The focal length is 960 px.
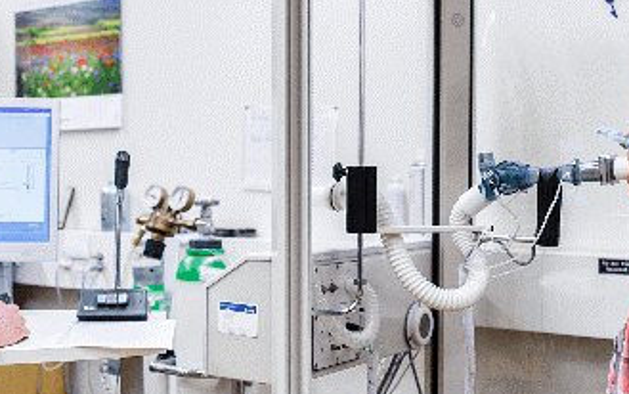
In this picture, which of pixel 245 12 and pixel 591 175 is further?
pixel 245 12

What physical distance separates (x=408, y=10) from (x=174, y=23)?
29.4 inches

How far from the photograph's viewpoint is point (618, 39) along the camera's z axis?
2.02 m

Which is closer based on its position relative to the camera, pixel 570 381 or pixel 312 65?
pixel 312 65

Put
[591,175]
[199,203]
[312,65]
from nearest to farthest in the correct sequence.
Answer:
[312,65]
[591,175]
[199,203]

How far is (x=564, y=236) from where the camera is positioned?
6.78ft

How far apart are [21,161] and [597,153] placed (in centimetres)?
125

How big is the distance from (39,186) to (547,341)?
3.86 ft

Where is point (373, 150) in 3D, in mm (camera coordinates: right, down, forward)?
(116, -93, 1944)

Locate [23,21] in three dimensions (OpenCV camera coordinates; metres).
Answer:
(-0.90, -0.54, 2.91)

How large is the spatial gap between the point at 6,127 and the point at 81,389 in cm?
93

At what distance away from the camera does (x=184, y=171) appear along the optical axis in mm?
2595

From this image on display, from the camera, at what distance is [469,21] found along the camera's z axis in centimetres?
217

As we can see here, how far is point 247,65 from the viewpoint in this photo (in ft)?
8.08

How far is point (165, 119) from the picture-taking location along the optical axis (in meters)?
2.64

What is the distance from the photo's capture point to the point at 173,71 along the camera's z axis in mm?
2614

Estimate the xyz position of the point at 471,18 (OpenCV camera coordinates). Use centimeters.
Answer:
(34, -39, 217)

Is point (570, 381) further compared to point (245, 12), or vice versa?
point (245, 12)

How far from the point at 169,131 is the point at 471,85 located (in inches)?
34.3

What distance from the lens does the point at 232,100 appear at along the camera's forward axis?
250cm

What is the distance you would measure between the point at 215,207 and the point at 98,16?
711mm

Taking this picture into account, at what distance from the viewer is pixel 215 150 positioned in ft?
8.32

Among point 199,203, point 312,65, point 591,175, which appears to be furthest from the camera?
point 199,203
